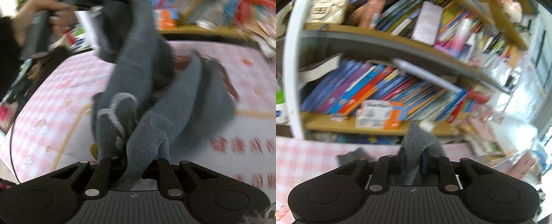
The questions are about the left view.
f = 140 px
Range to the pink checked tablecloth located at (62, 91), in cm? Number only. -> 41.4
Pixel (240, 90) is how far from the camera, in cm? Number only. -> 25.0
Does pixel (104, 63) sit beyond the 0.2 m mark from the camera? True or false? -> True.
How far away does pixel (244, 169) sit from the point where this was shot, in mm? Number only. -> 154
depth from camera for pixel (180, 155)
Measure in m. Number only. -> 0.193
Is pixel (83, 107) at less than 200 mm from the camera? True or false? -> False.
